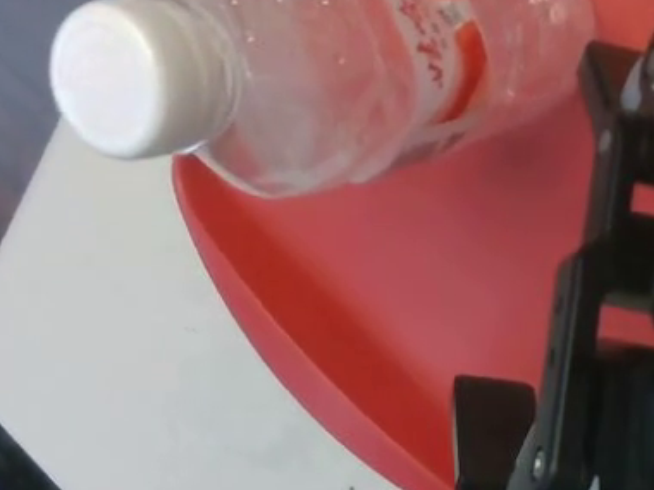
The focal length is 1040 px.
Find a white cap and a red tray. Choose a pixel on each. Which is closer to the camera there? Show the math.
White cap: pixel (141, 66), depth ≈ 21.0 cm
Red tray: pixel (382, 289), depth ≈ 47.6 cm
Depths: 21.0 < 47.6
Answer: white cap
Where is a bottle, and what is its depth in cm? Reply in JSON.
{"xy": [302, 69], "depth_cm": 24.1}
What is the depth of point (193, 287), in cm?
53.1
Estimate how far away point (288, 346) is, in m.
0.48
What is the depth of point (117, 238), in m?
0.55
